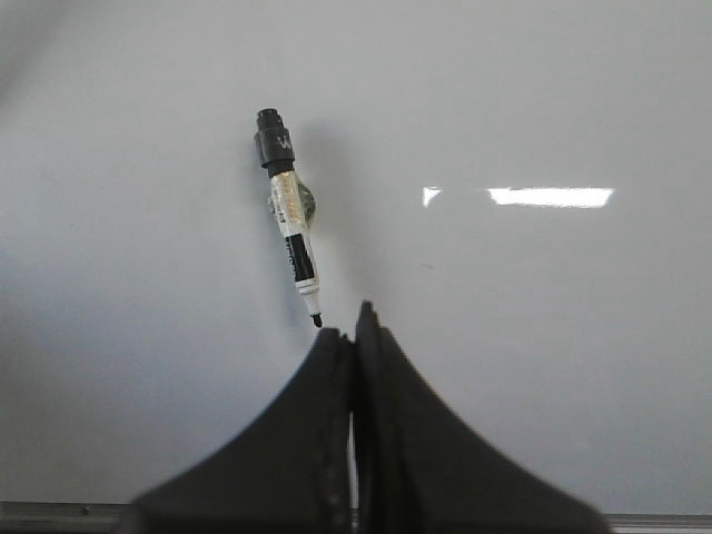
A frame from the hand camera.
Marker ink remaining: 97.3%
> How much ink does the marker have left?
The marker has 97.3% of its ink left.
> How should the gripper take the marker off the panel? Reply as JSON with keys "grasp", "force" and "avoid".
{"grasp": "close on the sides of the barrel, then pull straight away from the panel", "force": "gentle but firm", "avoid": "touching the exposed tip or dragging it across the panel"}
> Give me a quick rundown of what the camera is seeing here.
A glossy, pale panel fills most of the view, with bright light reflections on the right side. A black and white marker is stuck to it, tilted with its dark tip pointing down. The blurry dark gripper pokes up from the bottom of the frame.
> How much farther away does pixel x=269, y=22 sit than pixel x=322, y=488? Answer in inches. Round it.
~12 inches
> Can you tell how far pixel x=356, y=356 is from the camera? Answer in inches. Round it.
~5 inches
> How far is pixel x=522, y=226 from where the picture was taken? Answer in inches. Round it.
~14 inches
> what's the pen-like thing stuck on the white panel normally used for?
It's a marker, normally used for writing or drawing.
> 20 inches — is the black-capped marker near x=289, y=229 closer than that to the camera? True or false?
True
